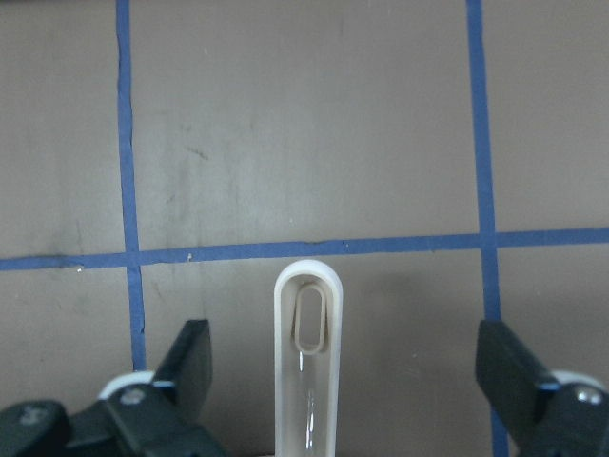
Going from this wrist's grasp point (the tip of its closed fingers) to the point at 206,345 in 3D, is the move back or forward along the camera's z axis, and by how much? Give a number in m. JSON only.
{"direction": "back", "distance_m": 0.021}

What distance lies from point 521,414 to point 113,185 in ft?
0.950

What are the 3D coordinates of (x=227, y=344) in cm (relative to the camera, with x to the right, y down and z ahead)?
(-5.7, 8.0, 30.2)

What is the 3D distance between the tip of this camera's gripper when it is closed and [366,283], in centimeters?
13.4

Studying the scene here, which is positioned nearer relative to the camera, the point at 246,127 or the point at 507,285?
the point at 507,285

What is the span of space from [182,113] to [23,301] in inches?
7.03

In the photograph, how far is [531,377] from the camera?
4.29 inches

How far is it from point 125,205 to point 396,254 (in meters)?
0.191

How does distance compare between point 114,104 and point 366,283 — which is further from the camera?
point 114,104

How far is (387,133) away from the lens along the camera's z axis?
291mm

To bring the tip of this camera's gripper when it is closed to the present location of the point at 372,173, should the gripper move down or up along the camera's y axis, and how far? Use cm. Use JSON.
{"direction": "up", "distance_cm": 7.3}

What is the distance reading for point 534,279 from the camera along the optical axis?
0.914 feet

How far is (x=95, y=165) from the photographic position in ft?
1.037

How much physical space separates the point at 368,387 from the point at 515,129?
0.190 metres

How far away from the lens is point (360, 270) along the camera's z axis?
292 millimetres

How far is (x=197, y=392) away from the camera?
0.418 feet

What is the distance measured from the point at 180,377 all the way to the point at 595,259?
0.265 metres

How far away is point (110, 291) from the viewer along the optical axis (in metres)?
0.313

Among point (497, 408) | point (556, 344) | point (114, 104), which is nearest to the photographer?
point (497, 408)

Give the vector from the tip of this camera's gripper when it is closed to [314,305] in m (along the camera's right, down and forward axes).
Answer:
(-0.010, 0.013, 0.136)

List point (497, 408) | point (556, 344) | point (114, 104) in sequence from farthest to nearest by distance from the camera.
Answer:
point (114, 104) → point (556, 344) → point (497, 408)

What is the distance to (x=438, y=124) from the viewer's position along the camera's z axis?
28.7 cm

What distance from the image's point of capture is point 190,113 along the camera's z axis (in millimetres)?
308

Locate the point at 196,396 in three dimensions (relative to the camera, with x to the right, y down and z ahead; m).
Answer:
(-0.033, 0.048, 0.126)

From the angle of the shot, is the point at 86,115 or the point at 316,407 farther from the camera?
the point at 86,115

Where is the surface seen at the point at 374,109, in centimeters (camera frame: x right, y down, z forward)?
(4.1, -7.7, 29.3)

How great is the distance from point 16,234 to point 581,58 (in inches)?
15.83
